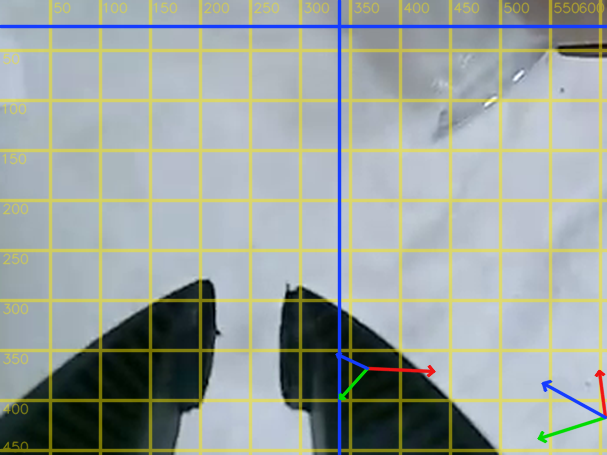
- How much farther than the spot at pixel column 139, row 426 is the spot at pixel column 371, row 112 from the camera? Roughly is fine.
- 5 inches more distance.
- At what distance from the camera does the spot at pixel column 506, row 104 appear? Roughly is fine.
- 9 inches from the camera.
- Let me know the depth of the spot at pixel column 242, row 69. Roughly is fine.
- Roughly 9 inches.
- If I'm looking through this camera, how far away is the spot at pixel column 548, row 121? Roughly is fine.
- I'd say 9 inches.
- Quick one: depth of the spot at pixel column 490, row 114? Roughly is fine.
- 9 inches.
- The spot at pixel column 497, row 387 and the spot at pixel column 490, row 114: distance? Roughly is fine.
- That's roughly 3 inches.
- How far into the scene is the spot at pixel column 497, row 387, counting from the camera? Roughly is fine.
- 9 inches or so.
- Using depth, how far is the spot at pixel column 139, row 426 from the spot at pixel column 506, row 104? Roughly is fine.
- My estimate is 6 inches.
